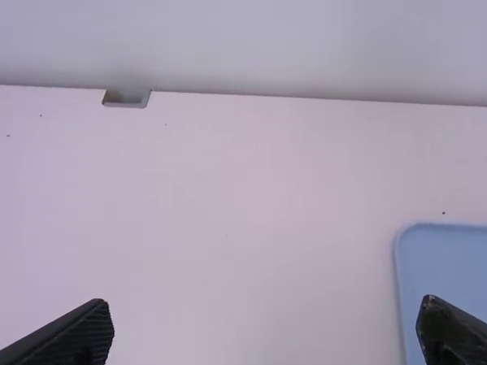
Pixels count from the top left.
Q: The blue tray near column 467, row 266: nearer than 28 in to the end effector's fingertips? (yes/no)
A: Yes.
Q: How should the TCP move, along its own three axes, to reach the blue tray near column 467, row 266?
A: 8.4 in to the right, then 5.3 in down, then 7.7 in forward.
